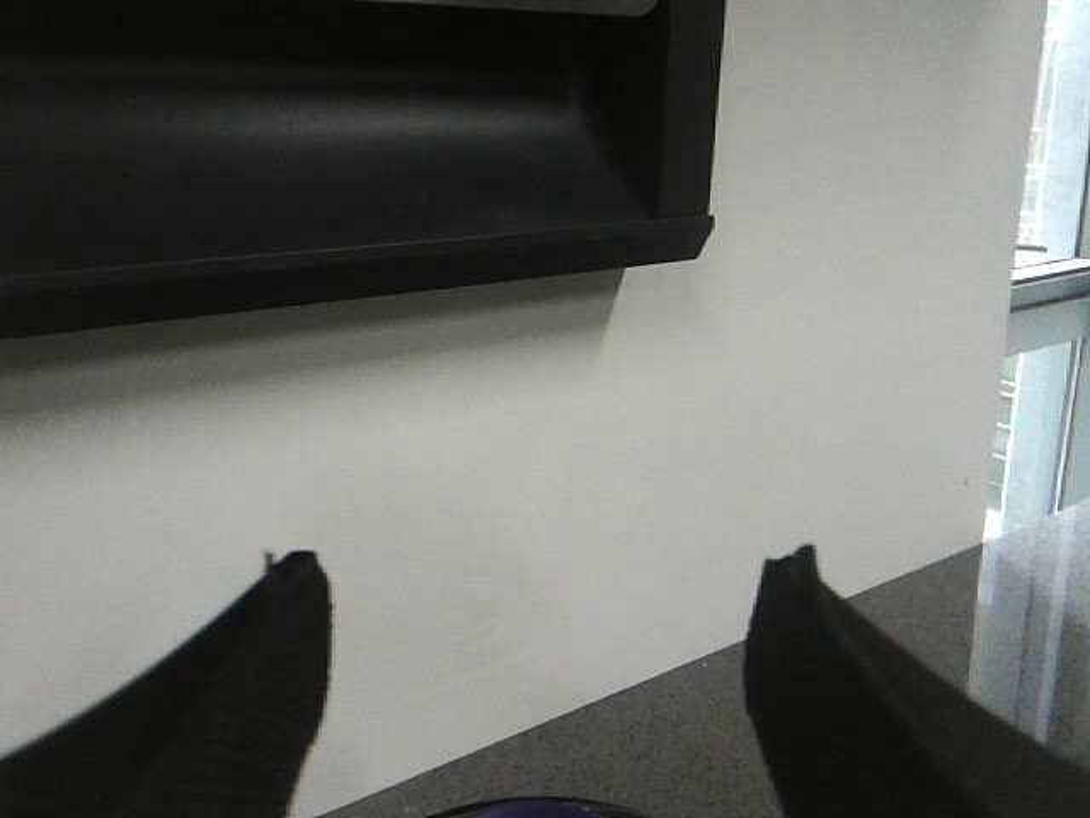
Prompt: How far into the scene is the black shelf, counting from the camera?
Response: The black shelf sits about 33 cm away.

